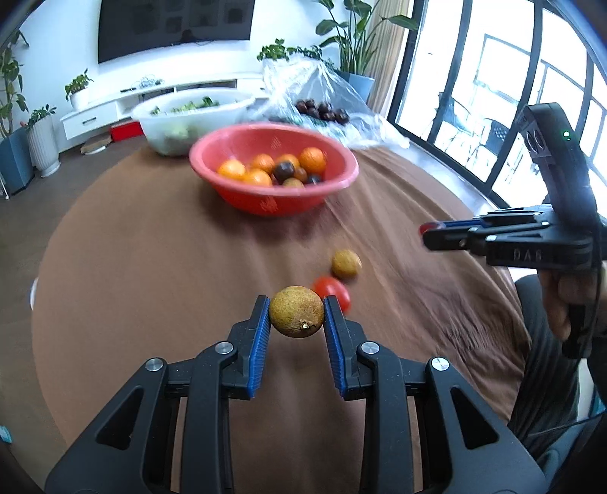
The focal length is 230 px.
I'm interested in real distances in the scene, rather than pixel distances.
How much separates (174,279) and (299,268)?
0.378 ft

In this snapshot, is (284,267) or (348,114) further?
(348,114)

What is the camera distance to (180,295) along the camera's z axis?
17.6cm

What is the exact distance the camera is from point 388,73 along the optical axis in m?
1.868

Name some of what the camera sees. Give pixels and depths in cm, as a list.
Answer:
- brown longan (297,312): 10.9 cm
- table (152,266): 19.0 cm

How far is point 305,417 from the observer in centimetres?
12.4

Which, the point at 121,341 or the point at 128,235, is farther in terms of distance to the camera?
the point at 128,235

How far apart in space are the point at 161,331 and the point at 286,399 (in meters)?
0.107

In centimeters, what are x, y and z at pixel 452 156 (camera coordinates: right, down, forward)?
(164.7, -91.8, 194.1)

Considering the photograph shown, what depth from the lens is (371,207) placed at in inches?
11.87

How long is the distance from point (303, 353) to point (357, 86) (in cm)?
231.5

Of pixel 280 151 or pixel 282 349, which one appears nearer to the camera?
pixel 282 349

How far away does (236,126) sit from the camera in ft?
0.997

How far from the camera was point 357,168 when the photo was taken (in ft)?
0.827

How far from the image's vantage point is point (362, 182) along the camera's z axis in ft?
1.140

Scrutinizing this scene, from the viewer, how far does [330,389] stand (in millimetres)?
141

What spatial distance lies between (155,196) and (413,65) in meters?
2.906

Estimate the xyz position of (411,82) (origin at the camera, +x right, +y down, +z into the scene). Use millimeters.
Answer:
(1319, -1841, 1964)
